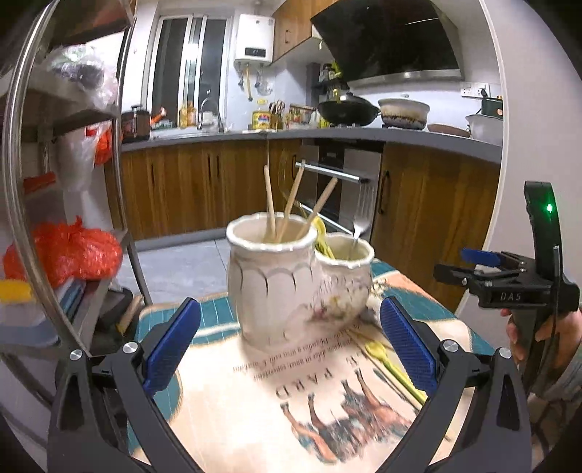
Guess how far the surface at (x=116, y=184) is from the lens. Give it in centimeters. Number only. 58.1
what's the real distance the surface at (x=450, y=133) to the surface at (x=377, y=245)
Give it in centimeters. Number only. 48.5
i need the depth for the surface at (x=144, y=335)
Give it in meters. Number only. 0.220
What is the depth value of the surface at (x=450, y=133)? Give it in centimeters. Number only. 52.1
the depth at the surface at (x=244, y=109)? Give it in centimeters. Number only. 182.7
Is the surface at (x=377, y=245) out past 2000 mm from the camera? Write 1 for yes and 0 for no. 0
